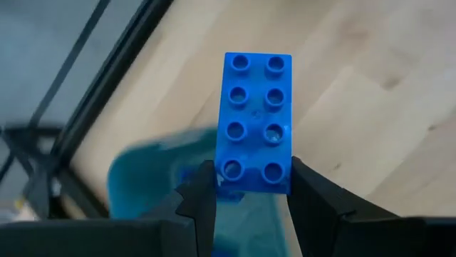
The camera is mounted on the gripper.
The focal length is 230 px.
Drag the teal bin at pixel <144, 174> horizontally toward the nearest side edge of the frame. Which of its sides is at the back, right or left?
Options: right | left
right
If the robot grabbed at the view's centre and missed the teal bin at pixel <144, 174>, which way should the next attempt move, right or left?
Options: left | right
left
